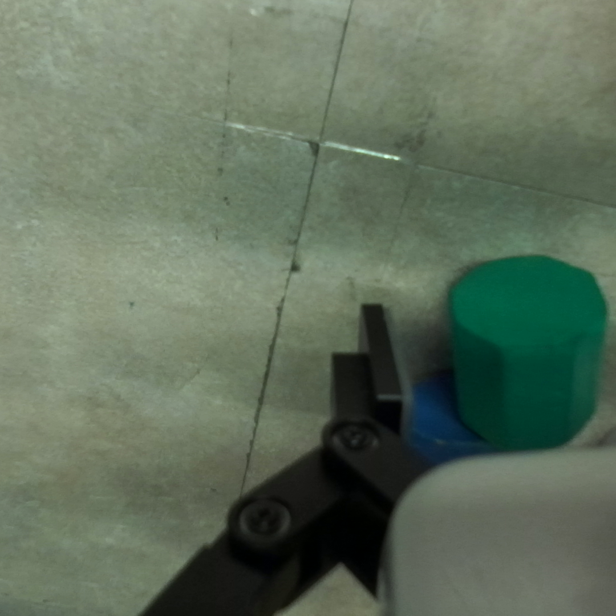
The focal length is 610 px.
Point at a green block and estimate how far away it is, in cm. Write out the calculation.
Position in the image: (529, 353)
Opposite edges: (452, 356), (603, 348)
Size in pixels = sqrt((603 - 452)^2 + (356 - 348)^2) = 151 px
True size ≈ 3.7 cm
Depth = focal length * true size / size in pixels = 610 * 3.7 / 151 = 14.9 cm
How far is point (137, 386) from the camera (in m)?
0.22
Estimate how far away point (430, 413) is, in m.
0.19
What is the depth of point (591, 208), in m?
0.16
